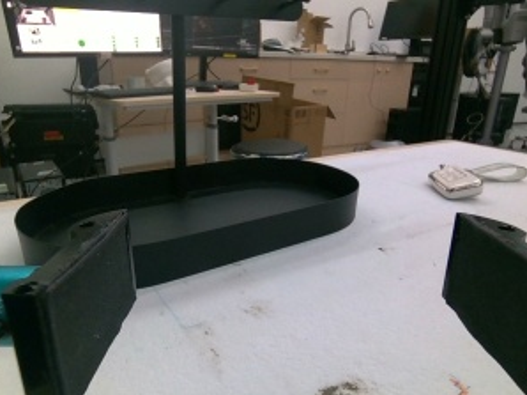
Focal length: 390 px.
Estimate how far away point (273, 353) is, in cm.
19.2
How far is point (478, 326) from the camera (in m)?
0.081
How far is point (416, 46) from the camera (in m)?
3.202
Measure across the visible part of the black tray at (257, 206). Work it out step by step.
Real size ≈ 25.2 cm
Opposite edges: (22, 245), (355, 201)
Apparent size = √((355 - 22)² + (245 - 201)²) = 336 px
